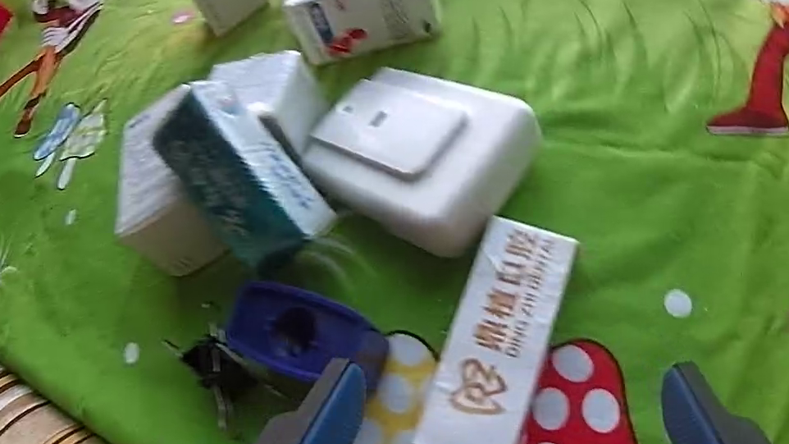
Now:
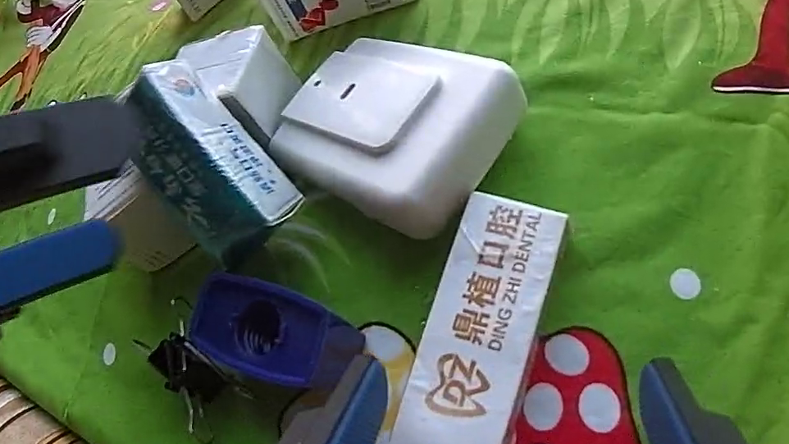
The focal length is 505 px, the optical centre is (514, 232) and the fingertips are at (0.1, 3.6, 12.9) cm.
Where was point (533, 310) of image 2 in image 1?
[545, 322]
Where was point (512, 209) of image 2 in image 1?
[528, 233]
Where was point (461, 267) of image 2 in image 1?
[482, 283]
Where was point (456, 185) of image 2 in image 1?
[479, 211]
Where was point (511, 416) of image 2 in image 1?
[523, 416]
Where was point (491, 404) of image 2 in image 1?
[508, 404]
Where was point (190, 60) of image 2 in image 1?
[227, 79]
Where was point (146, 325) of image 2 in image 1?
[173, 326]
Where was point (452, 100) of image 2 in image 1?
[477, 135]
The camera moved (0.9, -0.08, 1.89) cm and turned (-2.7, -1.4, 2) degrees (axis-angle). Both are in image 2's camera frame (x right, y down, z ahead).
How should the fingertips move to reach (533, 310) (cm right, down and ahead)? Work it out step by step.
Same point in image 1: (545, 322)
Lens distortion: small
Corrected for the turn = (545, 322) rotated by (2.7, 1.4, -2) degrees = (560, 296)
Disparity in x = 560 - 533 = 27 px
Pixels from centre = 560 - 514 = 46 px
Depth = (focal length * move right - pixels from centre * move ahead) / disparity = (505 * 0.9 - 46 * 1.89) / 27 = (454.5 - 86.94) / 27 = 367.56 / 27 = 13.6 cm
Right of the camera = (x - centre x) * depth / focal length = (533 - 514) * 13.6 / 505 = 0.5 cm
Down from the camera = (y - centre y) * depth / focal length = (310 - 232) * 13.6 / 505 = 2.1 cm
Offset = (right, down, depth) - fingertips = (0.5, 2.1, 13.6) - (0.1, 3.6, 12.9) = (0.4, -1.5, 0.7) cm
Would closing now pinch that exact spot? maybe
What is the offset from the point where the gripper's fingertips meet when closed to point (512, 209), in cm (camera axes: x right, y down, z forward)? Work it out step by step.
Same point in image 1: (528, 233)
Lens distortion: small
Corrected for the turn = (528, 233) rotated by (2.7, 1.4, -2) degrees = (540, 208)
Disparity in x = 540 - 512 = 28 px
Pixels from centre = 540 - 514 = 26 px
Depth = (focal length * move right - pixels from centre * move ahead) / disparity = (505 * 0.9 - 26 * 1.89) / 28 = (454.5 - 49.14) / 28 = 405.36 / 28 = 14.5 cm
Right of the camera = (x - centre x) * depth / focal length = (512 - 514) * 14.5 / 505 = -0.1 cm
Down from the camera = (y - centre y) * depth / focal length = (209 - 232) * 14.5 / 505 = -0.7 cm
Offset = (right, down, depth) - fingertips = (-0.1, -0.7, 14.5) - (0.1, 3.6, 12.9) = (-0.2, -4.3, 1.6) cm
Would closing now pinch that exact spot? no
